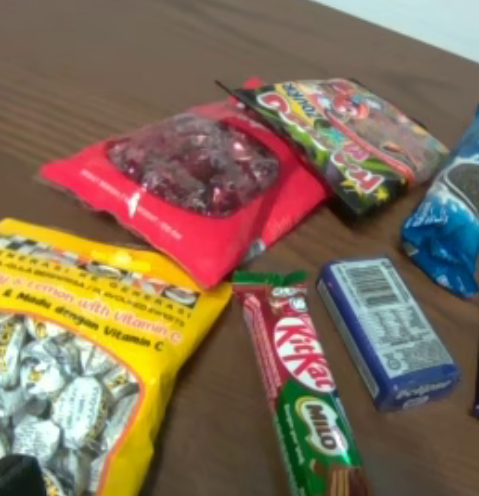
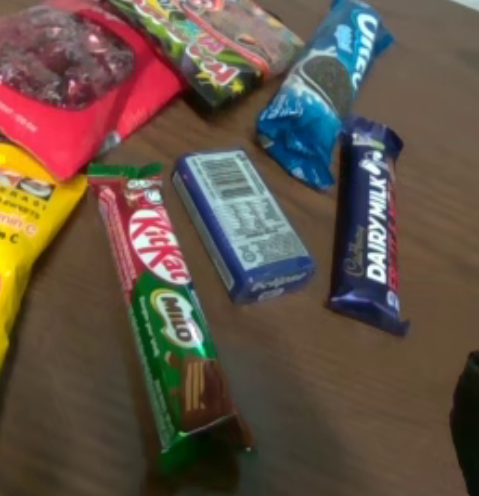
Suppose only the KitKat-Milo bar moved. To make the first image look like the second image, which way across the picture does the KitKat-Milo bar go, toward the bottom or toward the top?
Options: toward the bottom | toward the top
toward the top
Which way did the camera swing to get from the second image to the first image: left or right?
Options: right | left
left
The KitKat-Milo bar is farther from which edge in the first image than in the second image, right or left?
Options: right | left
left
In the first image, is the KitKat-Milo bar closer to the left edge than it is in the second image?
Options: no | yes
no
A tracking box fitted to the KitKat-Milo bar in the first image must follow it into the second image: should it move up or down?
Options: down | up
up
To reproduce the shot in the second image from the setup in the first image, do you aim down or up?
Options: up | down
down
